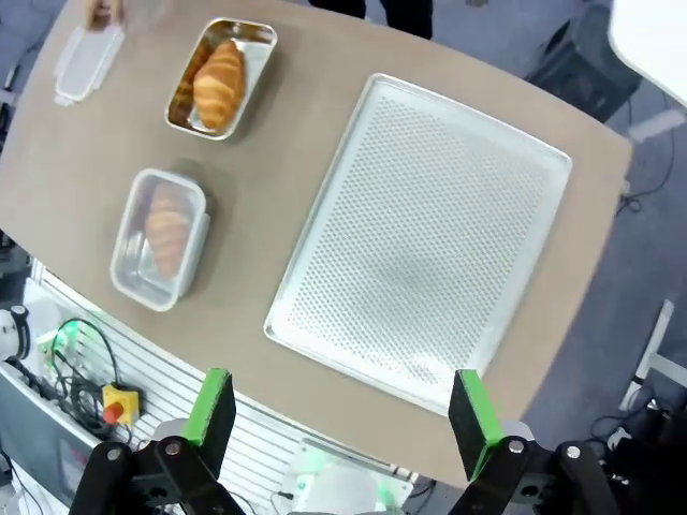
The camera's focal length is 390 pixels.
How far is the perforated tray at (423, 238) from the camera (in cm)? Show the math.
Physical span ≈ 31.1 cm
Edge pixels: (316, 201), (522, 290)
Span in the image = √((522 − 316)² + (290 − 201)²) = 224 px
Depth = focal length × physical span / span in the image = 390 × 31.1 / 224 = 54.1 cm
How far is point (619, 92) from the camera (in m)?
0.896
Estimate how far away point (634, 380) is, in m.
1.279
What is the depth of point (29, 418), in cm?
75.7
